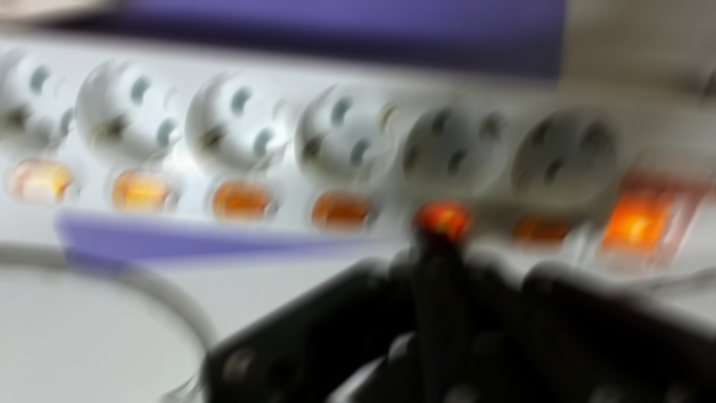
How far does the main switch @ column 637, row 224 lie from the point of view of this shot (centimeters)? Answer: ~16.9cm.
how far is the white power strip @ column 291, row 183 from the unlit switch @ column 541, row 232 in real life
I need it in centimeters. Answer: ~10.6cm.
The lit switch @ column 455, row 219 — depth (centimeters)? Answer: ~17.2cm.
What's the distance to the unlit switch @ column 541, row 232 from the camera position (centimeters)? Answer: ~17.2cm.
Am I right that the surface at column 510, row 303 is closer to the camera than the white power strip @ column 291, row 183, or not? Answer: Yes.
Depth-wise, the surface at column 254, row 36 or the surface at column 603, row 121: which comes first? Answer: The surface at column 603, row 121.
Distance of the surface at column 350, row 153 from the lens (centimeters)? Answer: ~17.7cm.
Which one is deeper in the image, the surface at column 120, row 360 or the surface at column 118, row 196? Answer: The surface at column 120, row 360.
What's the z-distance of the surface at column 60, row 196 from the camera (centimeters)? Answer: ~17.4cm.
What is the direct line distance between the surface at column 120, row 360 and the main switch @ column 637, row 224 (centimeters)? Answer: ~28.9cm.
